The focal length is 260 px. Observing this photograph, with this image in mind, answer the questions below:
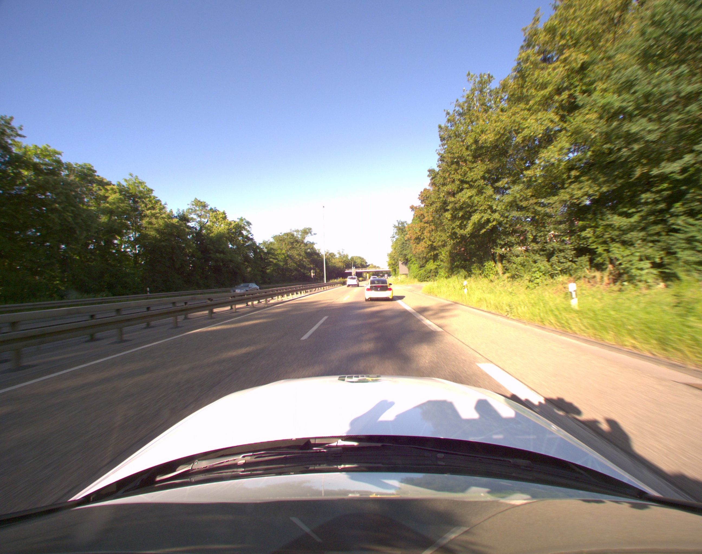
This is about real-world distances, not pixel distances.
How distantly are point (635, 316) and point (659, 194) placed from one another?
599 cm

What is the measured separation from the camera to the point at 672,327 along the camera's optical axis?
444cm

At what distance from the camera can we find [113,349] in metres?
6.03

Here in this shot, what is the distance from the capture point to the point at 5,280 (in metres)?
7.68

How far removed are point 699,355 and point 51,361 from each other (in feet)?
38.1

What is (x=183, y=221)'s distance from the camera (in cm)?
3536

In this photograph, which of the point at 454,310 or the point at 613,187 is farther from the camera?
the point at 454,310

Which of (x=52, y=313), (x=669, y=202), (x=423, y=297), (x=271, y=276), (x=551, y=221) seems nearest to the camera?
(x=52, y=313)

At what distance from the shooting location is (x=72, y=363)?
16.4 feet

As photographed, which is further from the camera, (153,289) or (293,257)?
(293,257)

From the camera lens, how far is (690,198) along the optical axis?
7.24m

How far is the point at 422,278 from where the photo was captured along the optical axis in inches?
1725

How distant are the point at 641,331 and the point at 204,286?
4205cm

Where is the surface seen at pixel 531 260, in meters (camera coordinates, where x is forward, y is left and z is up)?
(14.11, -9.41, 0.78)

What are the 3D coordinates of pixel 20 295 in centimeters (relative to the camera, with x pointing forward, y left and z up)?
(797, 1018, -59)

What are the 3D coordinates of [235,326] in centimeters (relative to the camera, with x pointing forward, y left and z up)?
(874, 400, -168)

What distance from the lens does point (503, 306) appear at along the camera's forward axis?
9.79 metres

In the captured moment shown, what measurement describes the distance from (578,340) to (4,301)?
51.0ft

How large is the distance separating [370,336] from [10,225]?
1038 inches

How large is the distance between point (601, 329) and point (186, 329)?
1109 cm

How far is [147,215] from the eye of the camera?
1095 inches

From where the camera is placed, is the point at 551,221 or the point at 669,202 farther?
the point at 551,221

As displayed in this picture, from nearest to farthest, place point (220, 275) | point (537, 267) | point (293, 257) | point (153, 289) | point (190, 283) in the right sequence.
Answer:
point (537, 267) → point (153, 289) → point (190, 283) → point (220, 275) → point (293, 257)
